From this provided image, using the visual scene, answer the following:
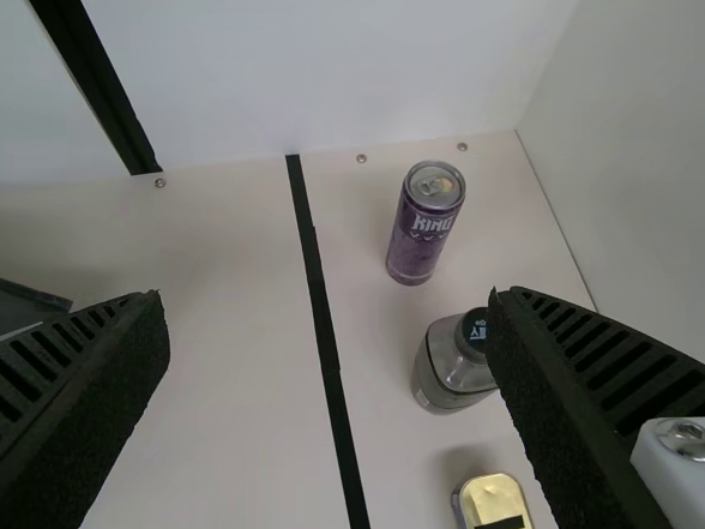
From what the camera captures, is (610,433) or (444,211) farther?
(444,211)

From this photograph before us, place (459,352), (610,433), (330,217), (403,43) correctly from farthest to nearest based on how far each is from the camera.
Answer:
(330,217)
(403,43)
(459,352)
(610,433)

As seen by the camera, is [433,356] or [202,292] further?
[202,292]

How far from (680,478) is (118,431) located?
0.09 metres

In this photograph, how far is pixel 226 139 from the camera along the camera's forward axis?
574 mm

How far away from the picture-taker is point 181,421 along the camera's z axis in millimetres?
458

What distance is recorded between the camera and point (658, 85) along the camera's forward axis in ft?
1.33

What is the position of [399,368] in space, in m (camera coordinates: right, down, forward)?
(0.050, 0.109, 0.491)

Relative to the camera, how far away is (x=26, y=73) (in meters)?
0.45

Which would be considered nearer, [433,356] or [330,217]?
[433,356]

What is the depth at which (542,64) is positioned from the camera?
0.56 meters

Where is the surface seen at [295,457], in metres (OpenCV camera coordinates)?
(-0.054, 0.184, 0.446)

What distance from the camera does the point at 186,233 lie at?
1.830ft

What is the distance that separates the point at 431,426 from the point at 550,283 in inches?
8.78

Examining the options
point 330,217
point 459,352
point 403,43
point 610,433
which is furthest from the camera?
point 330,217

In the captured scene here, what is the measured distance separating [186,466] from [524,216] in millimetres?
473

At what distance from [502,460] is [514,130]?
43.6 centimetres

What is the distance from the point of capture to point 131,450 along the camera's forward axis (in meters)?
0.44

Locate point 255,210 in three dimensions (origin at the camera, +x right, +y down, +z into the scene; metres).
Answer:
(-0.117, -0.065, 0.576)

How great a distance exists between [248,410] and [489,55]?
0.47 m

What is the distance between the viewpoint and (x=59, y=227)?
21.86 inches

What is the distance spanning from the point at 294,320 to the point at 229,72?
0.27 meters

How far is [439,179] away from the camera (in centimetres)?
42.0
